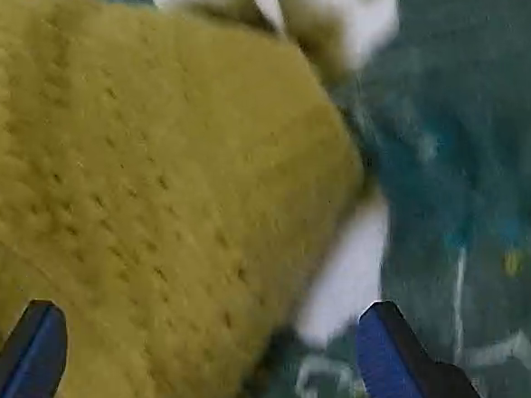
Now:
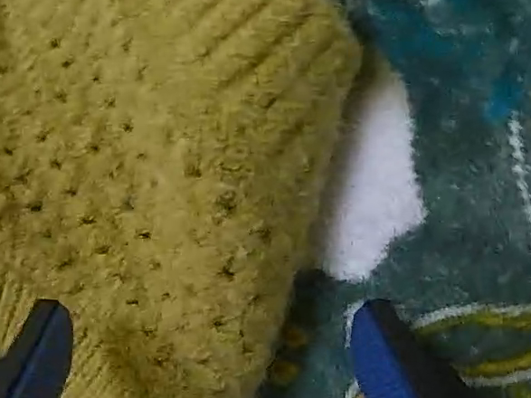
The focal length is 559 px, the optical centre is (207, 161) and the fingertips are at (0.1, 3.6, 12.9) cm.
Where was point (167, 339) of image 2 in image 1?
[164, 359]
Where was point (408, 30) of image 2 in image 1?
[402, 167]
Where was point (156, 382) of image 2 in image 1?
[146, 389]
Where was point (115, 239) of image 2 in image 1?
[135, 272]
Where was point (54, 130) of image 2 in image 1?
[100, 170]
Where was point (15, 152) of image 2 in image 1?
[64, 180]
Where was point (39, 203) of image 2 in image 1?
[76, 227]
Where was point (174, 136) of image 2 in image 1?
[209, 207]
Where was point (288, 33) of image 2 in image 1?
[315, 153]
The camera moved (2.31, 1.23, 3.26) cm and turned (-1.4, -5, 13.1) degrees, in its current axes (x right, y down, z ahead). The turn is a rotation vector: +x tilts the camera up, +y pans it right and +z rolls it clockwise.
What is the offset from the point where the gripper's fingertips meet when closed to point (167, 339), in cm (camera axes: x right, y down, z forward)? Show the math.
Same point in image 1: (164, 359)
Lens distortion: small
Corrected for the turn = (164, 359) rotated by (1.4, 5, -13.1) degrees = (257, 343)
Parallax in x = 257 - 167 = 90 px
Pixels from centre = 257 - 207 = 50 px
Depth = (focal length * move right - pixels from centre * move ahead) / parallax = (559 * 2.31 - 50 * 3.26) / 90 = (1291.29 - 163) / 90 = 1128.29 / 90 = 12.5 cm
Right of the camera ~ -0.9 cm
Down from the camera ~ 4.2 cm
From the fingertips = (right, down, depth) - fingertips = (-0.9, 4.2, 12.5) - (0.1, 3.6, 12.9) = (-1.0, 0.6, -0.4) cm
Between the fingers? yes
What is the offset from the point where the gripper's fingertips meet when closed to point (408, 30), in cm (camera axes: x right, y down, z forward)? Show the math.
Same point in image 1: (402, 167)
Lens distortion: too large to triangulate
Estimated depth ~ 11.4 cm
Right of the camera ~ 4.4 cm
Down from the camera ~ -2.9 cm
From the fingertips = (right, down, depth) - fingertips = (4.4, -2.9, 11.4) - (0.1, 3.6, 12.9) = (4.3, -6.5, -1.5) cm
Between the fingers? no
